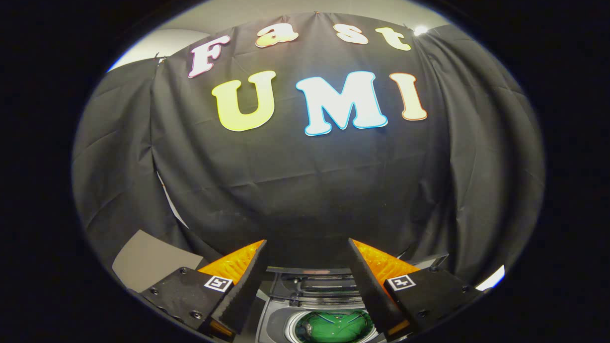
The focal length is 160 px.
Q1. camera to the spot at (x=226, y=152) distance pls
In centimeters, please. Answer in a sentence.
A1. The estimated depth of the spot at (x=226, y=152) from the camera is 70.2 cm.

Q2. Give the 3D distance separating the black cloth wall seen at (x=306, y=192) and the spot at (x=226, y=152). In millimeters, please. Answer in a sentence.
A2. A string stretched from the black cloth wall seen at (x=306, y=192) to the spot at (x=226, y=152) would measure 444 mm.

